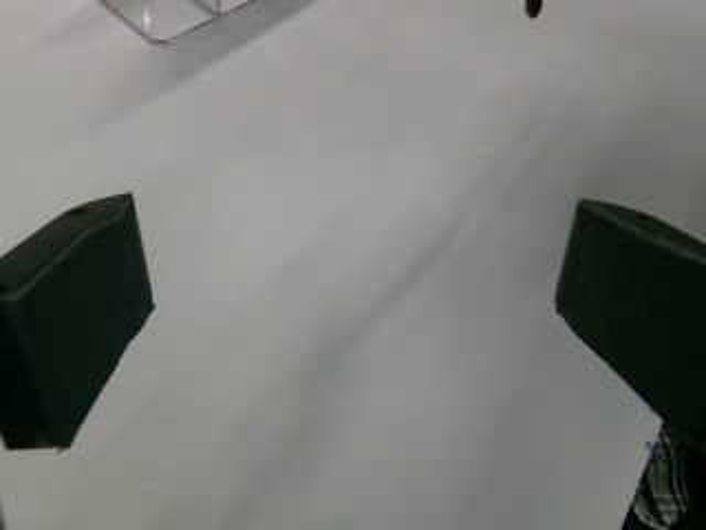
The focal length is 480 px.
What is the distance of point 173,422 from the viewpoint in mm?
164

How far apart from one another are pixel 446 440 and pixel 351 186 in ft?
0.395

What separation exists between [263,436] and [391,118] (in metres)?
0.175

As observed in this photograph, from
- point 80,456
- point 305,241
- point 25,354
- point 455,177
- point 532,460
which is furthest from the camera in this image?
point 455,177

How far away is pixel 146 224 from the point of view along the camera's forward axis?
7.86 inches

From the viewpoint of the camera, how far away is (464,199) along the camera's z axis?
0.793ft

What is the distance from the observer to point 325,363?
0.186 metres

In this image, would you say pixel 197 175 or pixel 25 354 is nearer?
pixel 25 354

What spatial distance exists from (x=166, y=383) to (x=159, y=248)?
0.057 meters

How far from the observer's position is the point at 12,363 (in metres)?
0.060

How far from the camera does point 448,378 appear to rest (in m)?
0.193

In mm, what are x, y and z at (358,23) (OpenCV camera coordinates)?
(3, -149, 294)

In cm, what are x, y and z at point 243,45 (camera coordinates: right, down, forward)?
(-6.2, -12.3, 26.5)

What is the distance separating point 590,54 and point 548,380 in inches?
9.37

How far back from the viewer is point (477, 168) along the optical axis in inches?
9.99

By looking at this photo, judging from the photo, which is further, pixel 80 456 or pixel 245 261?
pixel 245 261

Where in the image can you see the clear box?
(173,16)

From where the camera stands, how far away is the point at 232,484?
159 millimetres
